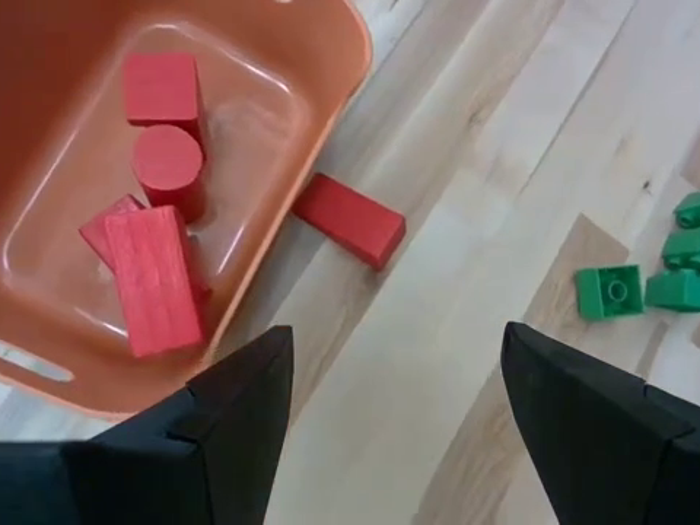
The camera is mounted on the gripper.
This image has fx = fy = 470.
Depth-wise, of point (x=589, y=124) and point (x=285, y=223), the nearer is point (x=285, y=223).
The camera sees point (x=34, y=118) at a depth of 235mm.
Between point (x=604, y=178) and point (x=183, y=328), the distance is 291mm.
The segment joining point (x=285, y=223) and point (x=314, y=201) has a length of 21mm.
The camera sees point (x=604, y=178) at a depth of 326mm.
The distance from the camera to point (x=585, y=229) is 319mm.
